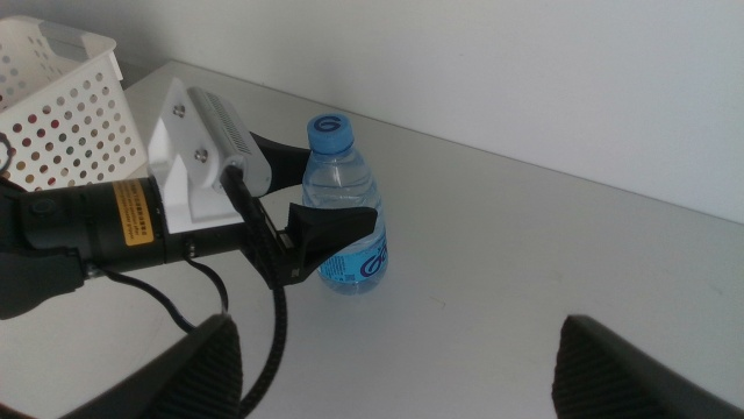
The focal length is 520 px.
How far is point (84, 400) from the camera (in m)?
0.409
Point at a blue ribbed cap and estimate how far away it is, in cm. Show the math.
Pixel: (329, 127)
Edges: (308, 136), (351, 130)
Size in pixels = sqrt((351 - 308)^2 + (136 - 130)^2) = 43 px
Actual size: about 3.1 cm
Depth = focal length * actual size / size in pixels = 520 * 3.1 / 43 = 37.5 cm
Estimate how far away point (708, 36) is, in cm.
41.2
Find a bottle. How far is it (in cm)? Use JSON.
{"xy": [340, 185], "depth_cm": 38.3}
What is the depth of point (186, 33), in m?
0.736
